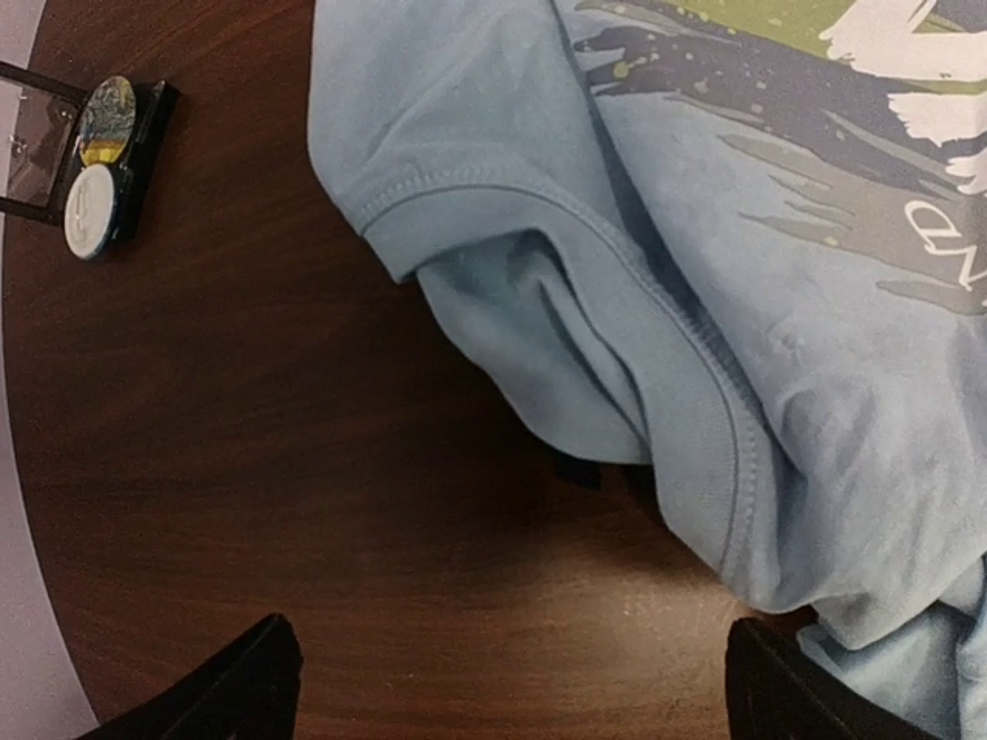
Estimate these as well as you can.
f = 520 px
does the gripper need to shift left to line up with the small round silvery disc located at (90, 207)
yes
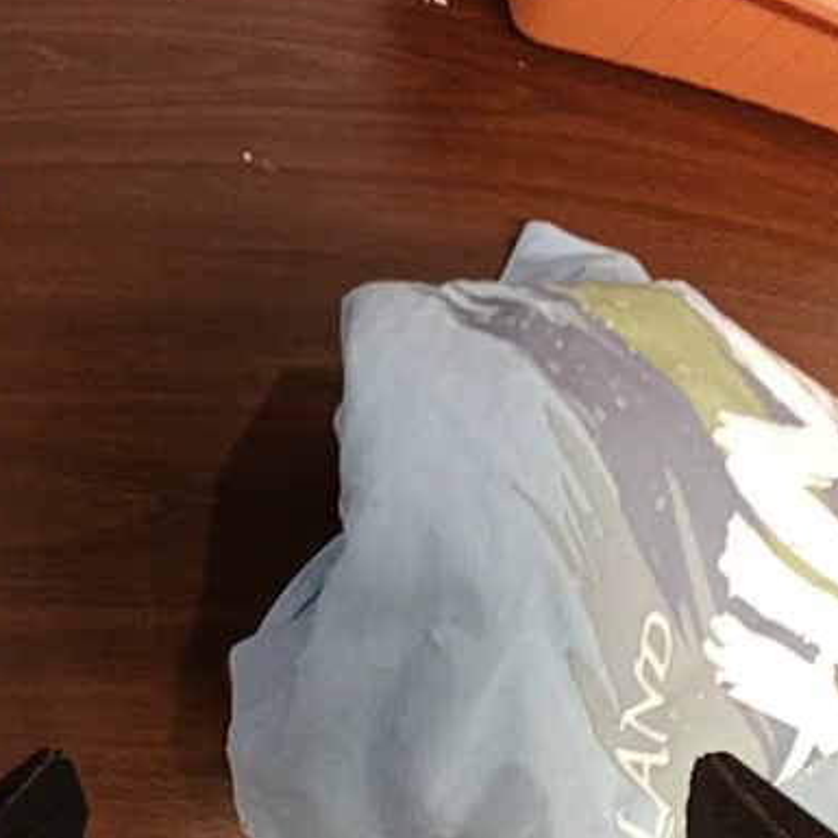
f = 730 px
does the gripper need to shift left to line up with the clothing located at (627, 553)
no
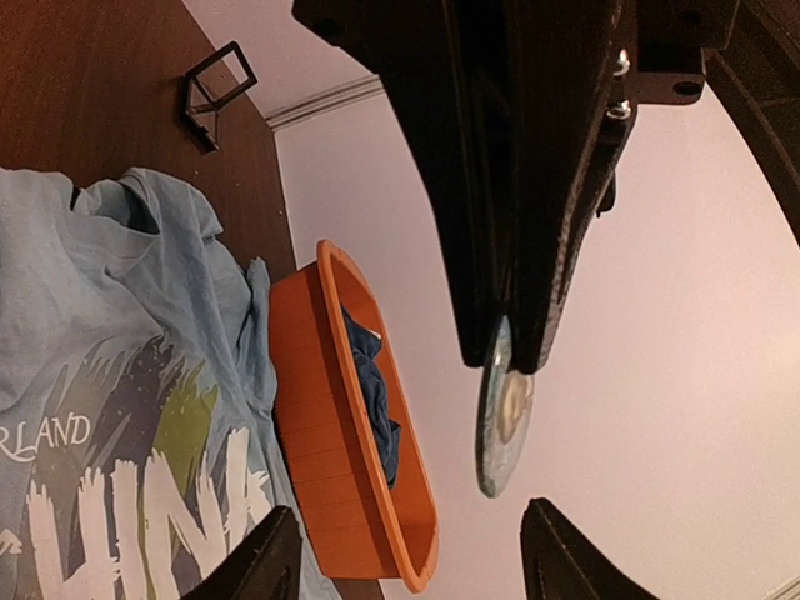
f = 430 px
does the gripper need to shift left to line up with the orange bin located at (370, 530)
yes
